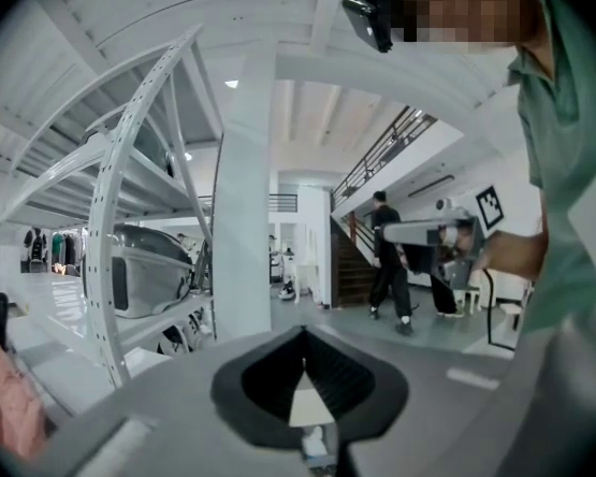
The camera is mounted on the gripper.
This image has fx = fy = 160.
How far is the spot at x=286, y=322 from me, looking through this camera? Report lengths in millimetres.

The depth is 1915mm.

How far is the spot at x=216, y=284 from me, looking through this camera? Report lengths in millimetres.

The depth is 559mm.

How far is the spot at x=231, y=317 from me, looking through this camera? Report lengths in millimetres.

The depth is 547mm.

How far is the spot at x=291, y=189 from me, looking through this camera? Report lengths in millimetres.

The depth is 7655mm.

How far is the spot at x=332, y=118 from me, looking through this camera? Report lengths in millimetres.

The depth is 5855mm.

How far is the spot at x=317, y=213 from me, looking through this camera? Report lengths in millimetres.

The depth is 3329mm.

